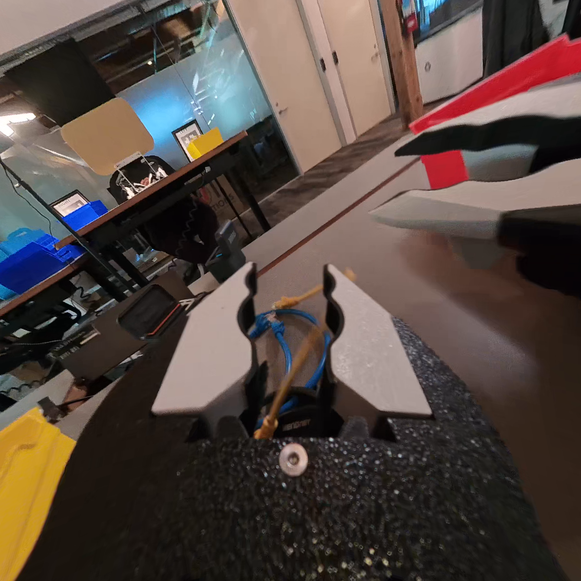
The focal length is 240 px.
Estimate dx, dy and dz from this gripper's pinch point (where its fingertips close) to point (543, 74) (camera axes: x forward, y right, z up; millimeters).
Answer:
(156, 320, 258)

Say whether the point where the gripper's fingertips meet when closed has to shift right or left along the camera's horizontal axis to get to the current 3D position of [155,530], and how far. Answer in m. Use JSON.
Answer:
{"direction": "left", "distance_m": 0.023}

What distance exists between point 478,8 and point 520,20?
283.9 centimetres

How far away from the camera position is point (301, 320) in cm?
28.6

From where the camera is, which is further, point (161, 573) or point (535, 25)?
point (535, 25)

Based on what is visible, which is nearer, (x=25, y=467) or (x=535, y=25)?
(x=25, y=467)

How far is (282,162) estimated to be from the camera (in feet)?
12.709

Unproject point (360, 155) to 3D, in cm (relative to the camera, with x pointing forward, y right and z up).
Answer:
(330.8, 94.6, 183.7)

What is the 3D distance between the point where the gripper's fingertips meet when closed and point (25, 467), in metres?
0.210

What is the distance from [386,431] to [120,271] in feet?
13.142

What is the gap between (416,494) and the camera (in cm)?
4.5

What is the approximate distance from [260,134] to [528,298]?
163.65 inches

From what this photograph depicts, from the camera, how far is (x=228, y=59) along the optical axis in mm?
3123

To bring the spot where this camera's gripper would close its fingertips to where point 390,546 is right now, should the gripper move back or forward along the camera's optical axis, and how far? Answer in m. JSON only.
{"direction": "back", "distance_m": 0.113}

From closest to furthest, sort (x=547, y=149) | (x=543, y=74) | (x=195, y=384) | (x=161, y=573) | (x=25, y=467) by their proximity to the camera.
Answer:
(x=161, y=573)
(x=195, y=384)
(x=547, y=149)
(x=25, y=467)
(x=543, y=74)

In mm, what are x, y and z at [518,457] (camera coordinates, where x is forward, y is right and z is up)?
(127, 119, -87)

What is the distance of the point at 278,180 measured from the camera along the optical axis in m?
3.940

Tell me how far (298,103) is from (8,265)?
12.829 ft

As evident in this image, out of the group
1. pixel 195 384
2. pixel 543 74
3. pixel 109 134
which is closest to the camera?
pixel 195 384

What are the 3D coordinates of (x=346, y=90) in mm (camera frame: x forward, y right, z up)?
(3870, 896, 3178)

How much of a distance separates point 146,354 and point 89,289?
416.9cm

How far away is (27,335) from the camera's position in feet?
6.178

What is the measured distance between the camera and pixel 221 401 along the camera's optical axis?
0.212ft

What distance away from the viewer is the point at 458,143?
0.147m

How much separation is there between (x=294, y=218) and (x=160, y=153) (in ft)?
11.206

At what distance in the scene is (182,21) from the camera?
9.283 feet
